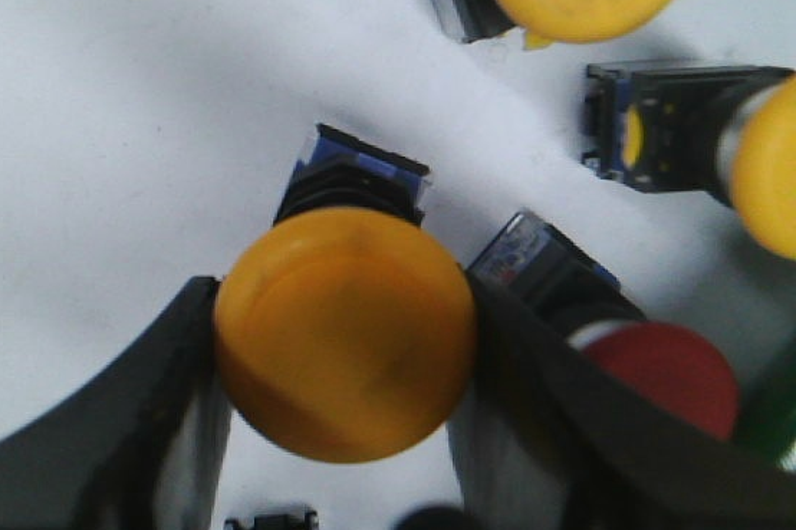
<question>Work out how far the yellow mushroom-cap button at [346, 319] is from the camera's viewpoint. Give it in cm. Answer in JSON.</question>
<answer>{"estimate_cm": 10.1}</answer>
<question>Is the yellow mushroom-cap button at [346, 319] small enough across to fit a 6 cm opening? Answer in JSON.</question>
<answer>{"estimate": true}</answer>
